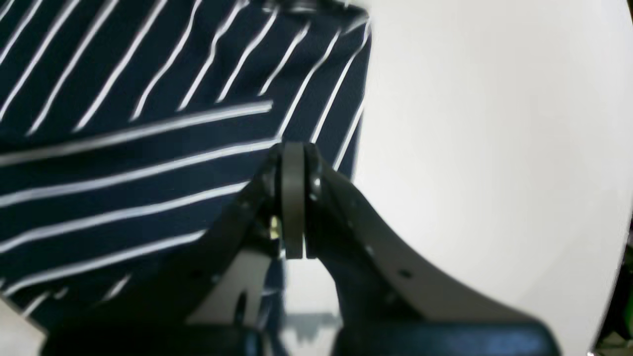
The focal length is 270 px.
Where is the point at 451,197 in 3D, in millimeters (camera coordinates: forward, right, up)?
(260, 129, -18)

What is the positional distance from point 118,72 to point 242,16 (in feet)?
0.33

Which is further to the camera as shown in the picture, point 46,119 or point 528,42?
point 528,42

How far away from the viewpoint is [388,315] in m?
0.06

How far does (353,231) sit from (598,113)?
0.42 m

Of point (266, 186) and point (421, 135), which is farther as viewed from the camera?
point (421, 135)

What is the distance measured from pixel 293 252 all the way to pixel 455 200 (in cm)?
21.5

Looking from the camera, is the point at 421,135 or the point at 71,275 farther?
the point at 421,135

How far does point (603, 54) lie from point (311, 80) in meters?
0.37

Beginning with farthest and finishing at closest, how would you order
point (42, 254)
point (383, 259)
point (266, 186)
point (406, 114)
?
point (406, 114) > point (42, 254) > point (266, 186) > point (383, 259)

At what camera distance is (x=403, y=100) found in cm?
24.7

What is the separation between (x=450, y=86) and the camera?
260 millimetres

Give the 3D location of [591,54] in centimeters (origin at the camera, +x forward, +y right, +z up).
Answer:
(31.7, 32.7, 14.8)

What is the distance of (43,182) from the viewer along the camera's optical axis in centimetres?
17.7

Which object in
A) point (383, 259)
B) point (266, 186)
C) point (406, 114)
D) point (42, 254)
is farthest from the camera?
point (406, 114)

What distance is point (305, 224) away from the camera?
0.10m

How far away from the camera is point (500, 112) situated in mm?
276

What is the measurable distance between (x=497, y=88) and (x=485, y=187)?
0.338 feet

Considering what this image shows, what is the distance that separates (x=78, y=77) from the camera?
0.611 ft

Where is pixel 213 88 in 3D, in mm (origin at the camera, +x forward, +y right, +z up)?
(206, -79, 69)

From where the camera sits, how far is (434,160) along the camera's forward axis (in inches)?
10.04

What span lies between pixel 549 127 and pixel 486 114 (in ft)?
0.29

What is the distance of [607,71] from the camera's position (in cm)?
32.3
